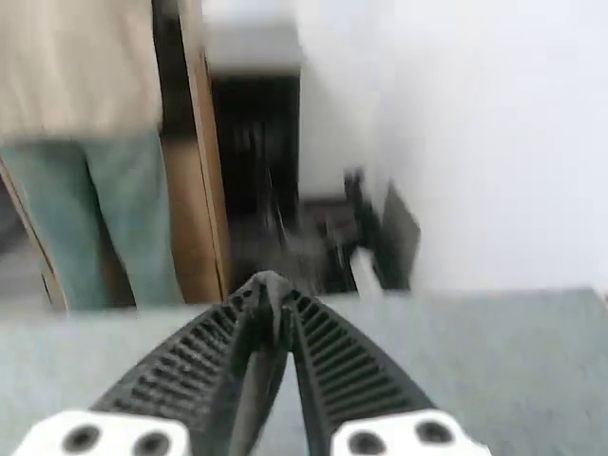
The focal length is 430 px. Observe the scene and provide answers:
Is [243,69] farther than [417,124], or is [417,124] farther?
[243,69]

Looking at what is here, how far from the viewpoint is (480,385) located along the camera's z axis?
0.446 metres

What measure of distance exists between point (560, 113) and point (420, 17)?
508mm

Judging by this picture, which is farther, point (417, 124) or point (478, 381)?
point (417, 124)

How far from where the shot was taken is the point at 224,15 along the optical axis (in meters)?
1.382

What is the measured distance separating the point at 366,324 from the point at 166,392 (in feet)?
1.467

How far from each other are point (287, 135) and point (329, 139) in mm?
163

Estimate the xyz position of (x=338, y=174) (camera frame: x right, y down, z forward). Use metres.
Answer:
(0.159, -0.194, 1.722)

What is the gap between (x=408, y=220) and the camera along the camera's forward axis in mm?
1237

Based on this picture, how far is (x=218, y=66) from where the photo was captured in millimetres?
1326

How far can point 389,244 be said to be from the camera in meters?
1.406

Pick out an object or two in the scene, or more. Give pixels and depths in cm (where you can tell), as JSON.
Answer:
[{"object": "black shirt", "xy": [271, 286]}, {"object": "desk", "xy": [494, 361], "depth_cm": 46.6}]

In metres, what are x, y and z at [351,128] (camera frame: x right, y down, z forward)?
(0.195, -0.348, 1.592)

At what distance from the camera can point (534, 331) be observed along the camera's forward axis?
0.495 meters

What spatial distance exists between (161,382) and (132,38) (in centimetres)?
86.4

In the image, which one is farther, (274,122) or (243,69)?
(274,122)

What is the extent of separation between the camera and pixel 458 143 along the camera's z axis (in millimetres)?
920

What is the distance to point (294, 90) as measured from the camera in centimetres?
147.6
